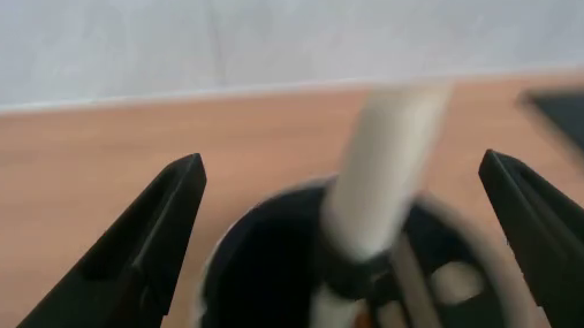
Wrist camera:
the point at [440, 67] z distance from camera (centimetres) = 68.5
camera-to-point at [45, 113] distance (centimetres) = 60.6
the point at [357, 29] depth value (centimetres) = 61.8
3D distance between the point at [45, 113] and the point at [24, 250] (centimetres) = 28.2
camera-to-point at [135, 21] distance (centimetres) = 57.4
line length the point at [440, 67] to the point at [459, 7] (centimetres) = 10.9
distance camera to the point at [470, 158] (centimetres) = 54.0
